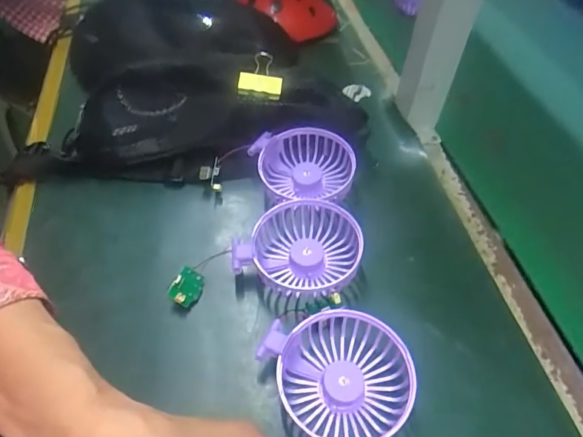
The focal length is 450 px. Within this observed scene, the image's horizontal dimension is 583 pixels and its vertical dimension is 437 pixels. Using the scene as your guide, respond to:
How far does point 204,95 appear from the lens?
0.449 metres

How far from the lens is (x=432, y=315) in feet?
1.152

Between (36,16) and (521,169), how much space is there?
850 millimetres

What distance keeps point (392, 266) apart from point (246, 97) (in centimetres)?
22.2

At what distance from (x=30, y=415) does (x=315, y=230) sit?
253 mm

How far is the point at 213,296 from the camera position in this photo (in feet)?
1.205

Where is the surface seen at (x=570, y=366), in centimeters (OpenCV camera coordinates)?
(20.9, 11.1, 33.5)

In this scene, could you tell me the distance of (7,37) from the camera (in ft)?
2.671

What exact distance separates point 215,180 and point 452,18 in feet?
0.849

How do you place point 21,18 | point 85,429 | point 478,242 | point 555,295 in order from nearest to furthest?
point 85,429
point 478,242
point 555,295
point 21,18

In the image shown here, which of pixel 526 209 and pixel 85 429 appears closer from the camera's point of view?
pixel 85 429

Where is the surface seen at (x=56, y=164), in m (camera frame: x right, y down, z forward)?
(-0.229, -0.052, 0.433)

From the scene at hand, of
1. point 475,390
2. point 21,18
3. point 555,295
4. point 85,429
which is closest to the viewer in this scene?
point 85,429

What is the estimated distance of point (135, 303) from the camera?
1.196ft

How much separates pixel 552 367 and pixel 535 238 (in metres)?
0.263

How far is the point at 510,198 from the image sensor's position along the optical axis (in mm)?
540

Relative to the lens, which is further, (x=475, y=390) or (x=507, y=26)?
(x=507, y=26)

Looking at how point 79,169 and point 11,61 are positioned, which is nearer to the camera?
point 79,169

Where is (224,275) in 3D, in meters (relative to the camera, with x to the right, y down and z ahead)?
(-0.056, 0.048, 0.374)

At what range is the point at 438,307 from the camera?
35.3cm

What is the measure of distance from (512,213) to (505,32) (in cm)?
54.1

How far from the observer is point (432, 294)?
1.179 ft

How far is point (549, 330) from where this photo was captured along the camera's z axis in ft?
1.159
